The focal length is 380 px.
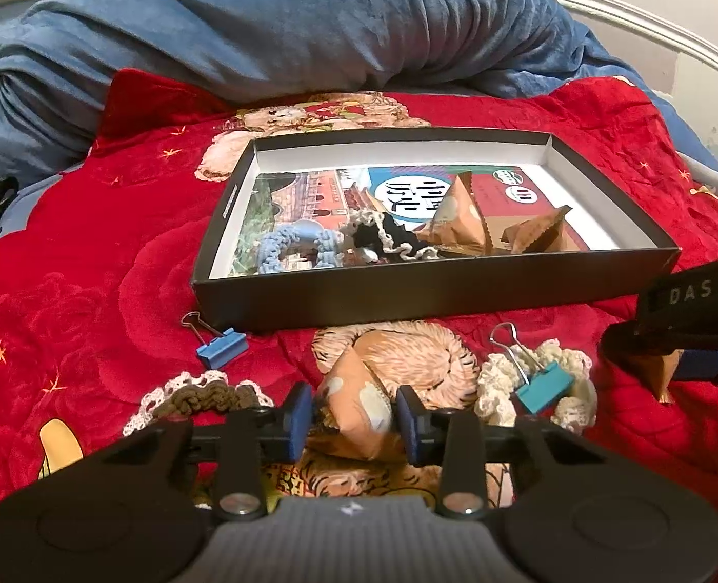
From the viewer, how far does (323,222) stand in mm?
289

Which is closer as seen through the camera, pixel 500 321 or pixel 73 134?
pixel 500 321

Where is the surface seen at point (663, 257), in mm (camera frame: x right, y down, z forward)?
(211, -25, 201)

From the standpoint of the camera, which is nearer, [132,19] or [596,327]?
[596,327]

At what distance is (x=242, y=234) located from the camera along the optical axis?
0.913ft

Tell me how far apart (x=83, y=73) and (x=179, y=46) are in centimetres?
15.2

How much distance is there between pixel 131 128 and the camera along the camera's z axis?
1.541 ft

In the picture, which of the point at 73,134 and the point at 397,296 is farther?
the point at 73,134

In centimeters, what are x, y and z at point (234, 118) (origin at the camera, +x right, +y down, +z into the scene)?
(-18.9, -26.4, 51.9)

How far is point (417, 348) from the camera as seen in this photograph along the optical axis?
199 mm

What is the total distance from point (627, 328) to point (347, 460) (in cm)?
15.4

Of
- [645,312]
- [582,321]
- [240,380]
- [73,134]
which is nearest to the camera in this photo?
[645,312]

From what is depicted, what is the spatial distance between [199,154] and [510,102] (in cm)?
51.8

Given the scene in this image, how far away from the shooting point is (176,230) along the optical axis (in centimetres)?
28.7

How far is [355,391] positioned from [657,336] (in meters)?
0.14

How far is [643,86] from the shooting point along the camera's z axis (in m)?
0.54

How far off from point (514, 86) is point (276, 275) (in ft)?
2.30

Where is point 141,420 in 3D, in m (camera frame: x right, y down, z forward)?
(-0.098, 0.058, 0.145)

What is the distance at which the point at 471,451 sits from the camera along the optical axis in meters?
0.08

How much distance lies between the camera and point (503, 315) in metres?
0.21

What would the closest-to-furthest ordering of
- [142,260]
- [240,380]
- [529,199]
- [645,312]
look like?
[645,312]
[240,380]
[142,260]
[529,199]

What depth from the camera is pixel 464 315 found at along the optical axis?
0.709ft

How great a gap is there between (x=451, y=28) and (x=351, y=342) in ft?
2.01
